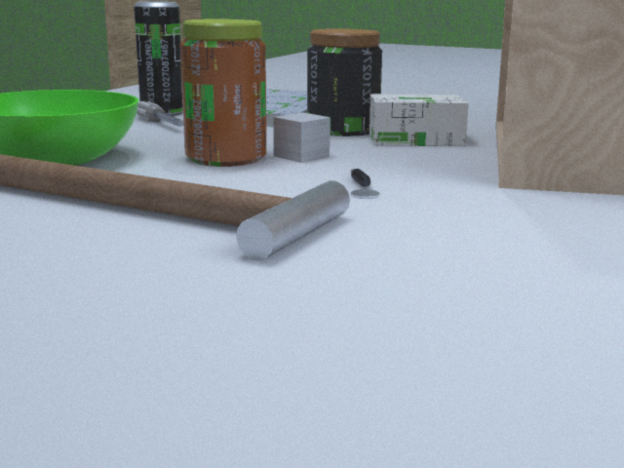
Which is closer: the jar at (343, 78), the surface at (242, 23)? The surface at (242, 23).
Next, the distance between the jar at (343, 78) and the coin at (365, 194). 253 millimeters.
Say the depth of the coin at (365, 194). 644 millimeters.
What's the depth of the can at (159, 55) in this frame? 961 millimeters.
